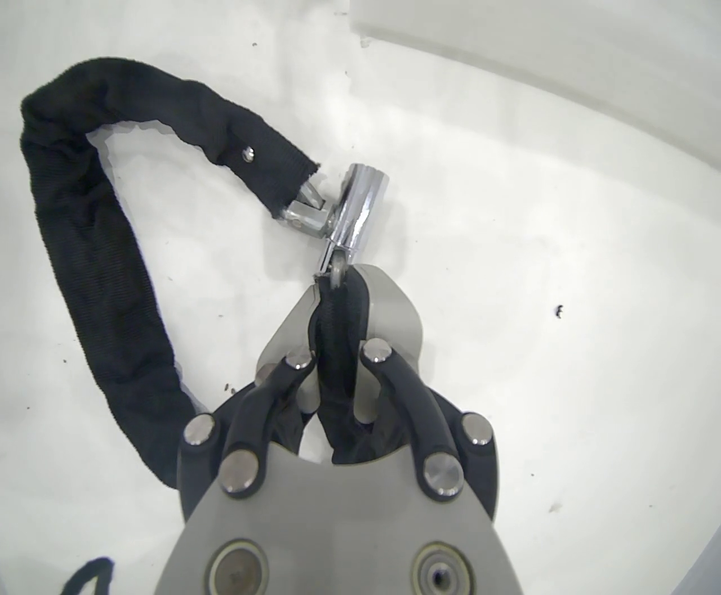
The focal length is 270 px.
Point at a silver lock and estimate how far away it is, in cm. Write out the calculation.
Pixel: (344, 222)
Edges: (302, 186), (367, 234)
Size in the image = √((367 - 302)² + (234 - 186)²) = 81 px
True size ≈ 3.3 cm
Distance from the camera = focal length · true size / size in the image = 270 · 3.3 / 81 = 11.0 cm
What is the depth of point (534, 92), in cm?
11.5
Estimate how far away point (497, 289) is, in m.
0.13
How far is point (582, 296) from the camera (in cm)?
13.2
